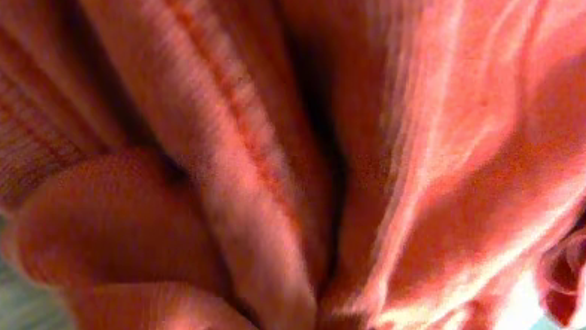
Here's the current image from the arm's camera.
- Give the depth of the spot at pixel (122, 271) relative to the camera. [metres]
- 0.070 metres
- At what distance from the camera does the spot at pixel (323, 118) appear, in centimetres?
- 7.7 centimetres
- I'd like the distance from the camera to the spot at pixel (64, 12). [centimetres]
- 5.6 centimetres
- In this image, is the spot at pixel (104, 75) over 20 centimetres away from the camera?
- No
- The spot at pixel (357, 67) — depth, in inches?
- 2.8 inches
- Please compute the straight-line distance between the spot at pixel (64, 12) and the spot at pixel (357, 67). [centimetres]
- 4.0 centimetres
